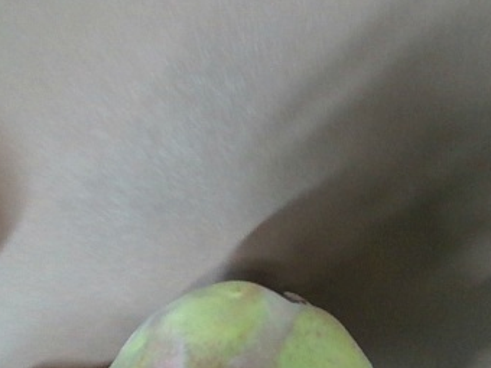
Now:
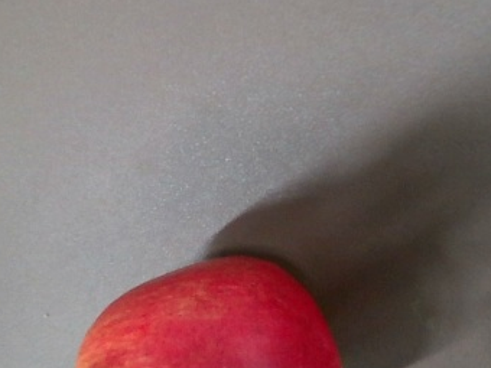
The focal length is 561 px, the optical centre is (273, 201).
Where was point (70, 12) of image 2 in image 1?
out of view
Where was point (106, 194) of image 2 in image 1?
out of view
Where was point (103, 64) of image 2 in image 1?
out of view
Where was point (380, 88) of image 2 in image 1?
out of view
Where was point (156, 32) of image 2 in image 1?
out of view
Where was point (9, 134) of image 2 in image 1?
out of view
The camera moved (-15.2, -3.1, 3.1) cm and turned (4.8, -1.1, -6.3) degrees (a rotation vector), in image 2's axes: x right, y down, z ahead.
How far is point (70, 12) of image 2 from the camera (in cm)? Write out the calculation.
In image 1: out of view, so can't triangulate
Depth ≈ 18.8 cm
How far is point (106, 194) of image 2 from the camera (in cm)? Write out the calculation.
In image 1: out of view, so can't triangulate
Depth ≈ 20.8 cm
